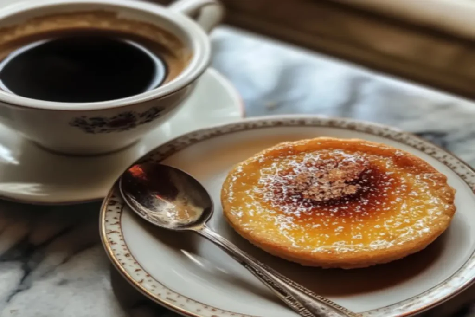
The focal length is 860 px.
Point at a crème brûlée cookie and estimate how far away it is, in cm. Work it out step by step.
Location: (336, 202)
Opposite edges: (221, 198), (454, 207)
Span in the image = √((454 − 221)² + (207 − 198)²) = 233 px
True span ≈ 9.2 cm
Distance from the camera = focal length × true span / span in the image = 860 × 9.2 / 233 = 34.0 cm
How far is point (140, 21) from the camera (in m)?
0.43
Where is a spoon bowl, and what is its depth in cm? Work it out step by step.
Location: (166, 196)
Opposite edges: (120, 177), (211, 215)
Span in the image = √((211 − 120)² + (215 − 177)²) = 99 px
True span ≈ 3.9 cm
Distance from the camera = focal length × true span / span in the image = 860 × 3.9 / 99 = 33.9 cm
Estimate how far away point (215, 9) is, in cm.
45.6
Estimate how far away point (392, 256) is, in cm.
31.3
